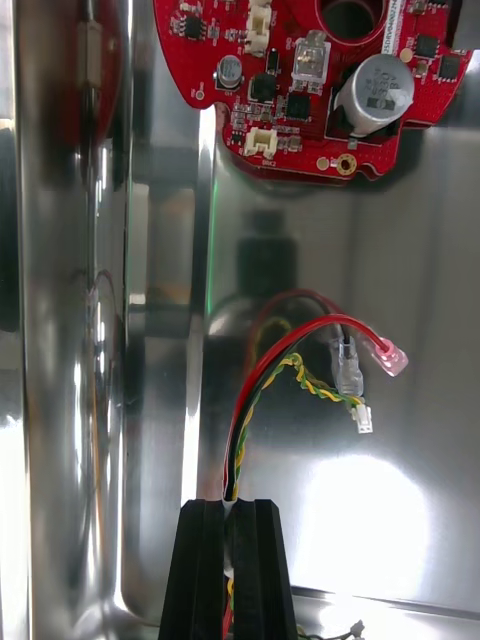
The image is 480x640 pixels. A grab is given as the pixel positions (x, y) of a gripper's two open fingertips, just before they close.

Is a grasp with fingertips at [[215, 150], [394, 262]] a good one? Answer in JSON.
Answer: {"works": false, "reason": "misses"}

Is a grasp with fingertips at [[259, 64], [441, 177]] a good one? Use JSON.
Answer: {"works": true}

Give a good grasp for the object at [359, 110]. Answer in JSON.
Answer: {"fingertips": [[294, 100], [427, 114]]}

